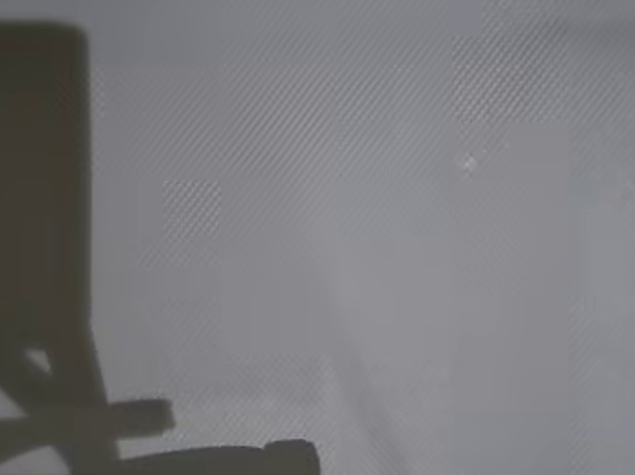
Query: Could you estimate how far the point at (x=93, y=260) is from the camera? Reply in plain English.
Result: Roughly 0.102 meters.
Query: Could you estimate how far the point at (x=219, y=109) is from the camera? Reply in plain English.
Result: Roughly 0.105 meters.
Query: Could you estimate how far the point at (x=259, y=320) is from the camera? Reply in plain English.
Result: Roughly 0.101 meters.
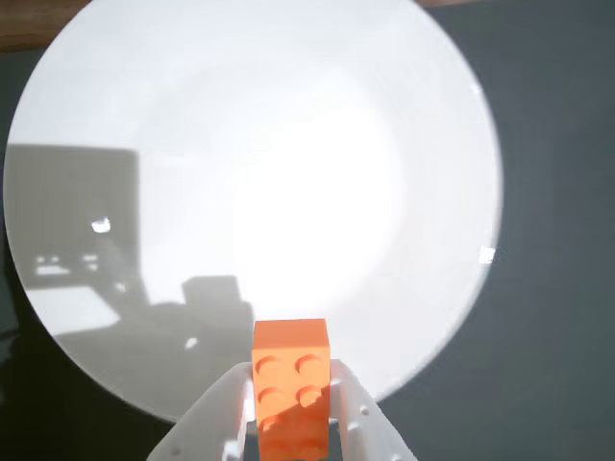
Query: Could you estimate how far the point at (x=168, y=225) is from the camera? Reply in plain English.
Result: Roughly 0.143 meters.
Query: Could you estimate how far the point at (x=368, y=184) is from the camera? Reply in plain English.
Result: Roughly 0.146 meters.
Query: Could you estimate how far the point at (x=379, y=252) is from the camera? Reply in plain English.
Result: Roughly 0.143 meters.
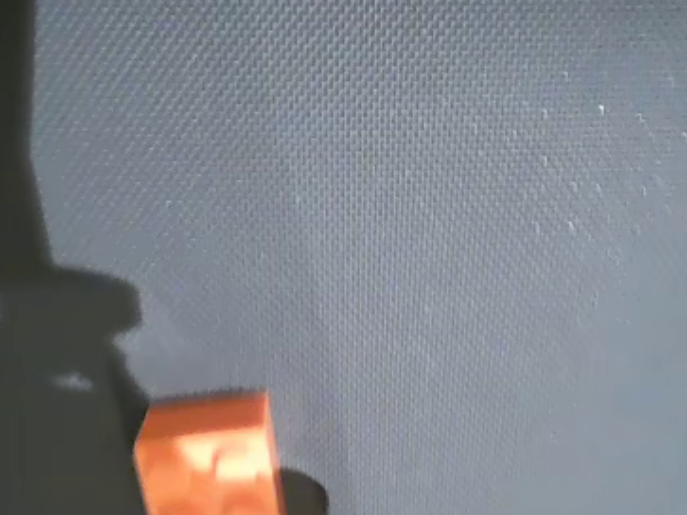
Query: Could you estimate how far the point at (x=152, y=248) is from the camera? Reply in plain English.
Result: Roughly 0.085 meters.
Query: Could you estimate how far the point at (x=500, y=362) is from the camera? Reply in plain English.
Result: Roughly 0.095 meters.
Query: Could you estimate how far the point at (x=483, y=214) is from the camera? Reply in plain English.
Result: Roughly 0.092 meters.
